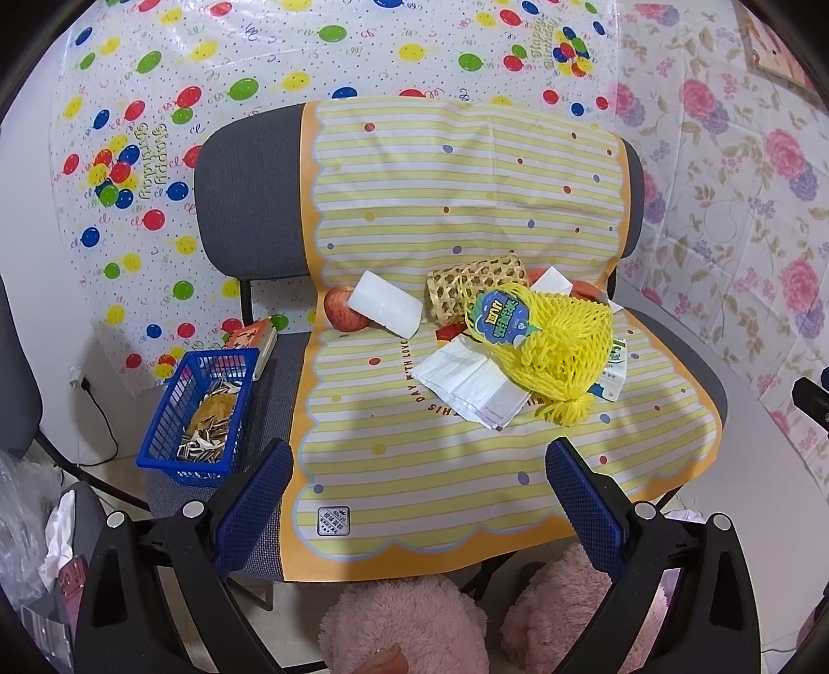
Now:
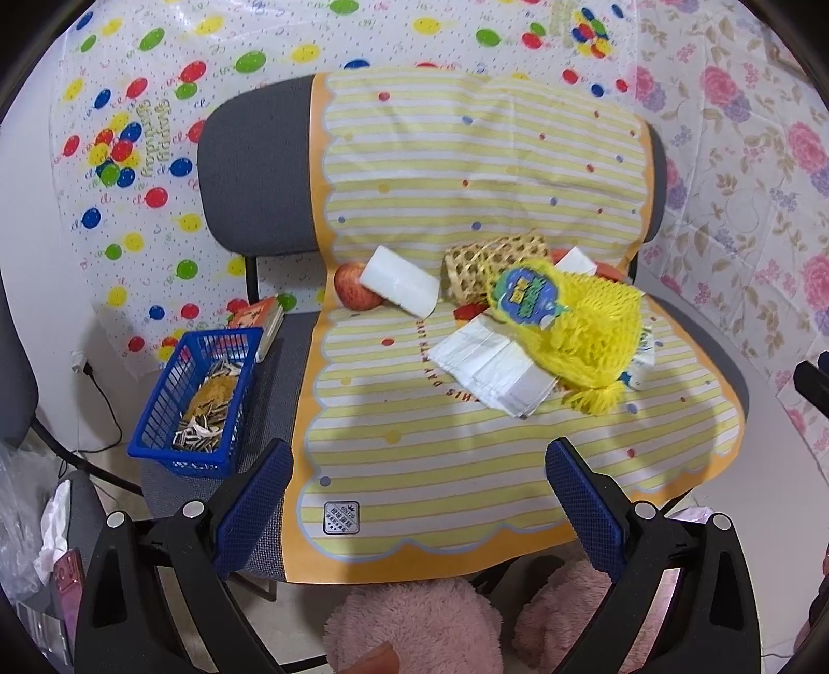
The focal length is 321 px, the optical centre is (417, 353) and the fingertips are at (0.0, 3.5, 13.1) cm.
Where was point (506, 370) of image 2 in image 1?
[483, 386]
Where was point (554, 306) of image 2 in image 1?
[525, 326]
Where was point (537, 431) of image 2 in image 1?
[512, 441]
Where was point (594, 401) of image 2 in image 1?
[565, 412]
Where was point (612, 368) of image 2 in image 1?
[581, 382]
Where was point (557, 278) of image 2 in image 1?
[530, 300]
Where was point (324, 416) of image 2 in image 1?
[316, 430]
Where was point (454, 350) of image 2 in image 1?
[435, 368]
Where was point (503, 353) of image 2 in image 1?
[480, 370]
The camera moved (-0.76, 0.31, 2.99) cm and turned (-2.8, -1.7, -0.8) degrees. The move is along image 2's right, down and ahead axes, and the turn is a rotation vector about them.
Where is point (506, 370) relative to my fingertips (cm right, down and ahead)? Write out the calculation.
Match in image 1: (483, 386)
Lens distortion: too large to triangulate
Depth: about 30.8 cm
Right of the camera: about 8.8 cm
Down from the camera: about 1.7 cm
Offset = (right, down, depth) - fingertips = (8.8, 1.7, 30.8) - (0.0, 3.5, 13.1) = (8.8, -1.8, 17.7) cm
Is that point where the fingertips would close? no
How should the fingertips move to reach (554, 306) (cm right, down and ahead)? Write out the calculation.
Match in image 1: (525, 326)
Lens distortion: too large to triangulate
Depth: about 27.8 cm
Right of the camera: about 12.8 cm
Down from the camera: about -4.4 cm
Offset = (right, down, depth) - fingertips = (12.8, -4.4, 27.8) - (0.0, 3.5, 13.1) = (12.8, -7.9, 14.7) cm
Is that point where the fingertips would close? no
